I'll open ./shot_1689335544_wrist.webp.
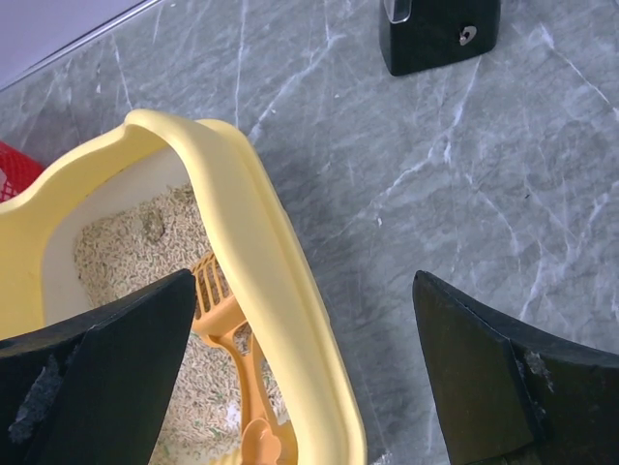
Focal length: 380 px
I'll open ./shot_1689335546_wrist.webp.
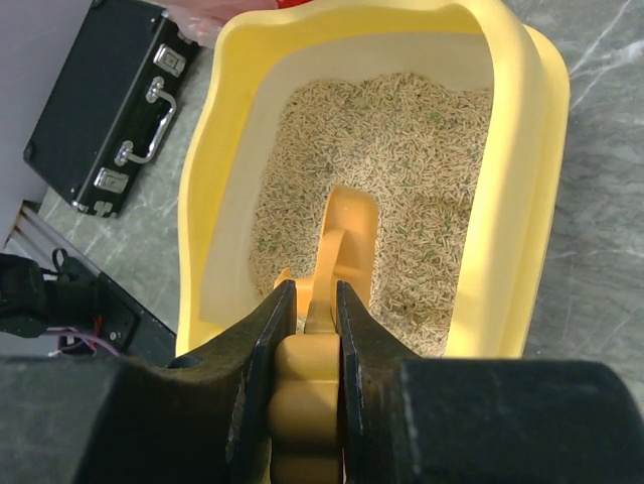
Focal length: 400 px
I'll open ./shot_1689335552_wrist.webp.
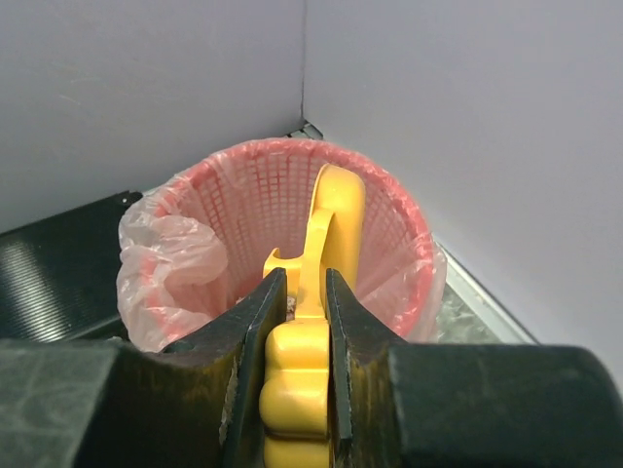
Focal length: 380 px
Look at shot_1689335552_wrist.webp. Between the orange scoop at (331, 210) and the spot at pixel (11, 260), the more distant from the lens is the spot at pixel (11, 260).
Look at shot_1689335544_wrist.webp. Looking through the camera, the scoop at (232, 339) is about 34.1 cm away.
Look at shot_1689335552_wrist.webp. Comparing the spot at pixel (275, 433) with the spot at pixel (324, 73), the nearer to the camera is the spot at pixel (275, 433).
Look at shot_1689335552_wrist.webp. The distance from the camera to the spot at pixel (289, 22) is 61.2 cm.
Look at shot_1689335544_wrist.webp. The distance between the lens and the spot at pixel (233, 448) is 35.9 cm.
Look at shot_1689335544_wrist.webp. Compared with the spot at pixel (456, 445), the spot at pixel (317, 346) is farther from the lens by 16.3 cm.
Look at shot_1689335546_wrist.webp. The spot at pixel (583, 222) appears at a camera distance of 30.7 cm.
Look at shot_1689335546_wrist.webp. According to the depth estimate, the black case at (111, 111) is 52.7 cm from the camera.
